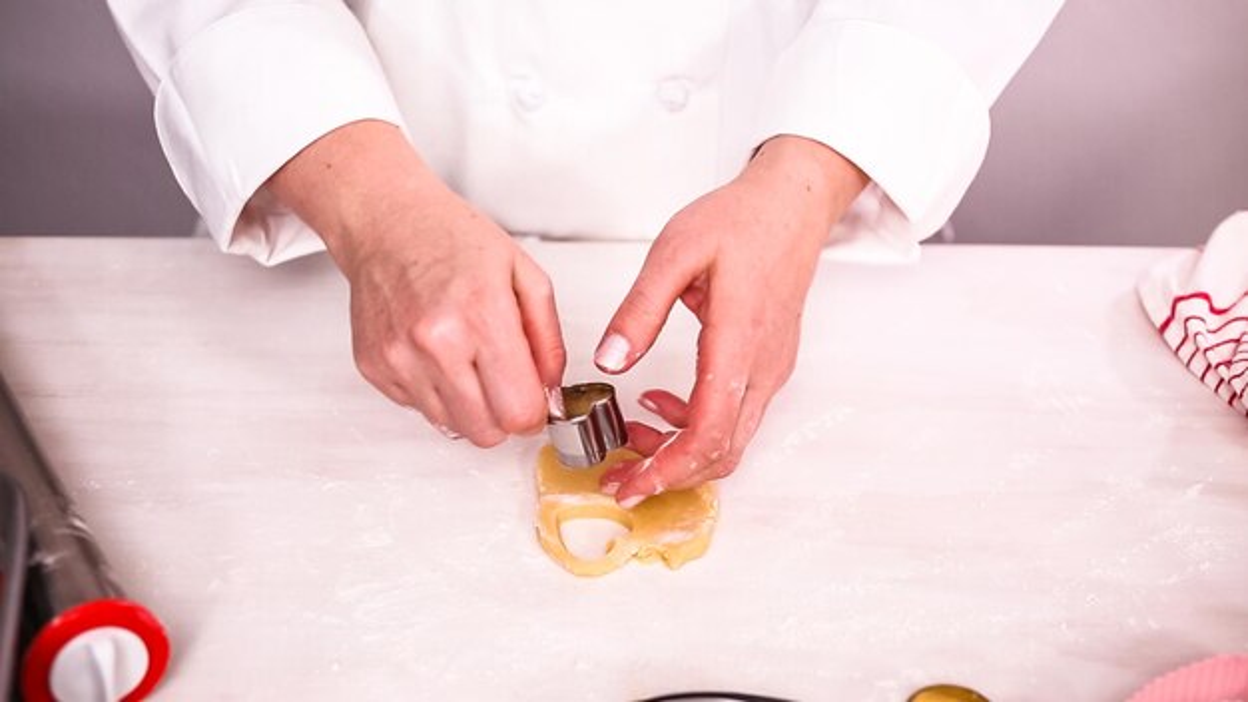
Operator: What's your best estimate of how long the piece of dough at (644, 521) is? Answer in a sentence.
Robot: The span of the piece of dough at (644, 521) along its longest direction is 7.8 centimetres.
